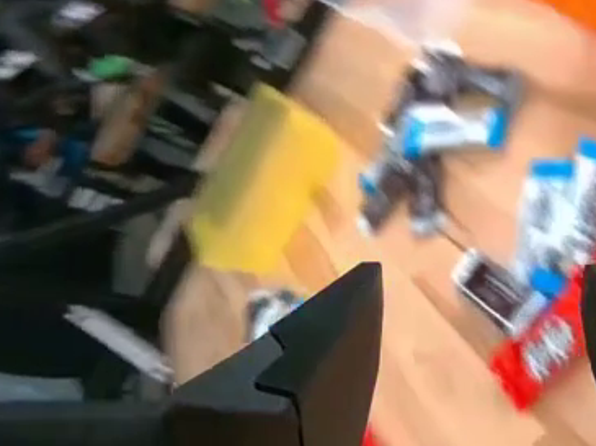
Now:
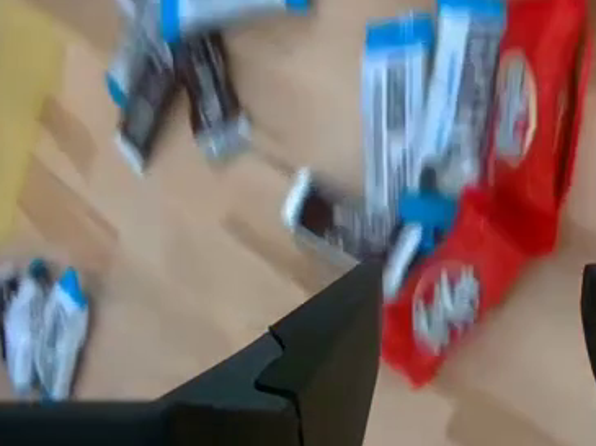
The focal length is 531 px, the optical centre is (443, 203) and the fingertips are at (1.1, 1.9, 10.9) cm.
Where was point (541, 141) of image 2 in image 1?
out of view
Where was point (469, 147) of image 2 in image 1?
[581, 246]
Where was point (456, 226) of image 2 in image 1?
[565, 294]
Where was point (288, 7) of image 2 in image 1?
[487, 145]
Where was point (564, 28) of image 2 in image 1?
out of view
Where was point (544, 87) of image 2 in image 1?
out of view
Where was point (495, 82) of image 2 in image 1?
out of view
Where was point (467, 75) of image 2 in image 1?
[587, 200]
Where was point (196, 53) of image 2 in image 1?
[421, 167]
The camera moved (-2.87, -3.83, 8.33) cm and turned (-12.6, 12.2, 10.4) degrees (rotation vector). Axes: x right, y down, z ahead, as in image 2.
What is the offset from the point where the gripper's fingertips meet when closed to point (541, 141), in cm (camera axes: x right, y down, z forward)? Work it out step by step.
Match in image 1: out of view, so can't triangulate
Estimated depth ≈ 17.9 cm
Right of the camera = (x - centre x) · depth / focal length = (541 - 443) · 17.9 / 531 = 3.3 cm
Down from the camera = (y - centre y) · depth / focal length = (141 - 203) · 17.9 / 531 = -2.1 cm
Offset = (right, down, depth) - fingertips = (3.3, -2.1, 17.9) - (1.1, 1.9, 10.9) = (2.2, -4.0, 7.0) cm
Between the fingers? no
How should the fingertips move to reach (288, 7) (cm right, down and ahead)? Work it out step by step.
Match in image 1: (487, 145)
Lens distortion: too large to triangulate
Estimated depth ≈ 25.0 cm
Right of the camera = (x - centre x) · depth / focal length = (288 - 443) · 25.0 / 531 = -7.3 cm
Down from the camera = (y - centre y) · depth / focal length = (7 - 203) · 25.0 / 531 = -9.2 cm
Offset = (right, down, depth) - fingertips = (-7.3, -9.2, 25.0) - (1.1, 1.9, 10.9) = (-8.4, -11.1, 14.1) cm
Between the fingers? no
